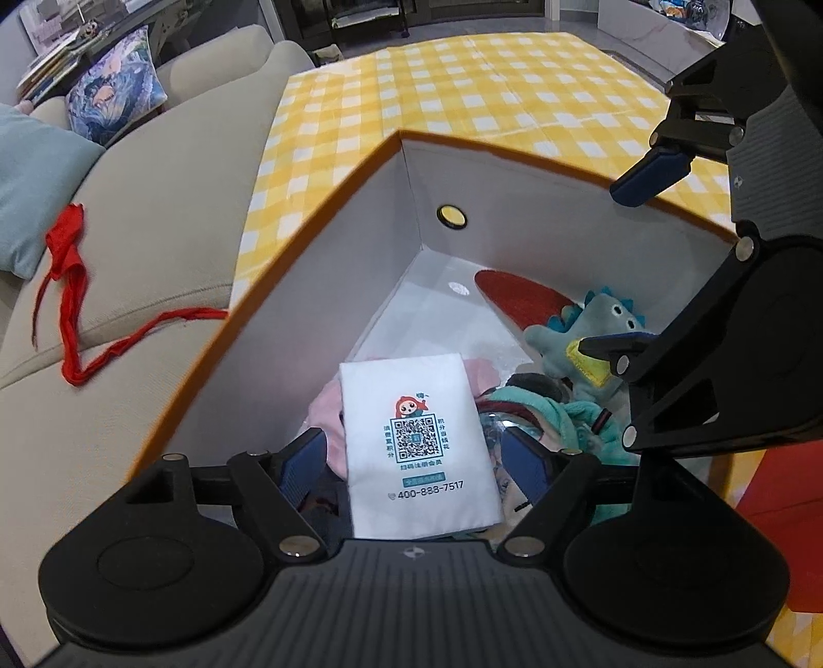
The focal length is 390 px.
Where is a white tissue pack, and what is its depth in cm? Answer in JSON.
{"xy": [421, 476], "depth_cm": 16.7}
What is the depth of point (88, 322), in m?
0.325
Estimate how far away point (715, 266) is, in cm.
15.7
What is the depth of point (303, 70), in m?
0.793
